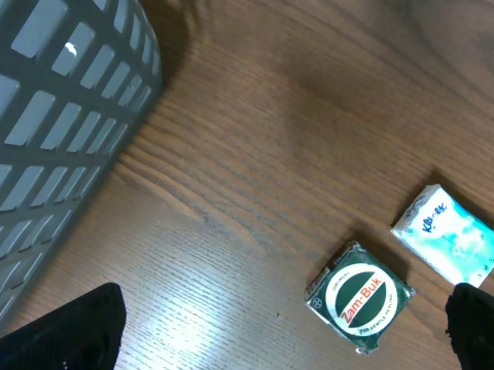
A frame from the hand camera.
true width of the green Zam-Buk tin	66 mm
